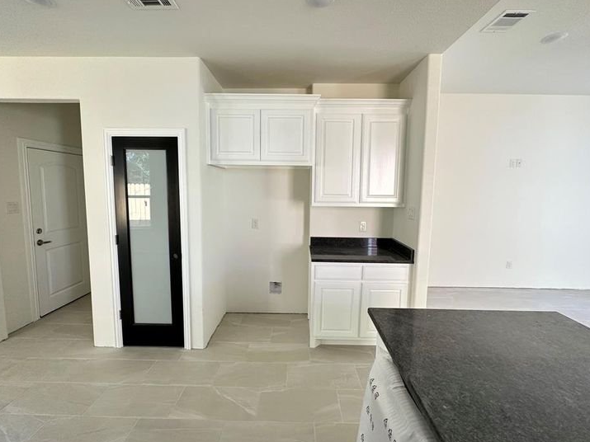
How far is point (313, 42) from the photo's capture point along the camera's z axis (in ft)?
6.87

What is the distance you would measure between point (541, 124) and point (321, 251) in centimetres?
396

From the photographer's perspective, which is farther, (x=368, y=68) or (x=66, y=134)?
(x=66, y=134)

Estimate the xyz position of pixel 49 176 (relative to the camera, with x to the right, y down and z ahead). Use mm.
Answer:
(-3037, -563, 3278)

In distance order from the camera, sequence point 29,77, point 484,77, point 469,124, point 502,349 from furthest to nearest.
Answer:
point 469,124 → point 484,77 → point 29,77 → point 502,349

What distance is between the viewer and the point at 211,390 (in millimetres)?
2194

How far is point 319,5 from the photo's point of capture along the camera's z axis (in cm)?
164

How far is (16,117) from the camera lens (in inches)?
112

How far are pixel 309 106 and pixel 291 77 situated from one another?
507 millimetres

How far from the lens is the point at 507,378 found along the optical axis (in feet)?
3.24

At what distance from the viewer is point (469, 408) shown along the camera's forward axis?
0.85 metres

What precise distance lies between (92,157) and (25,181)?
49.3 inches

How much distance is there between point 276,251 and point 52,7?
9.30 ft

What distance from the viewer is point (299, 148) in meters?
2.71

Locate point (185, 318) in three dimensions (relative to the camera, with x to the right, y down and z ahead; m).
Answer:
(-1.09, 0.96, 2.69)

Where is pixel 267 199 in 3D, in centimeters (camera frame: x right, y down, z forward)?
(-35, -27, 338)

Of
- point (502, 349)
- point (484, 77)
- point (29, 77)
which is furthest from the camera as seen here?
point (484, 77)

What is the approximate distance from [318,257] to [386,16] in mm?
2042

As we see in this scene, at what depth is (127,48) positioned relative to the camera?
2213 millimetres

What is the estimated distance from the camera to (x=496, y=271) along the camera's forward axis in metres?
4.20

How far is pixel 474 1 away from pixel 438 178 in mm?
2820

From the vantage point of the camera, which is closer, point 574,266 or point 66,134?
point 66,134

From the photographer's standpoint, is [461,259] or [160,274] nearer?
[160,274]
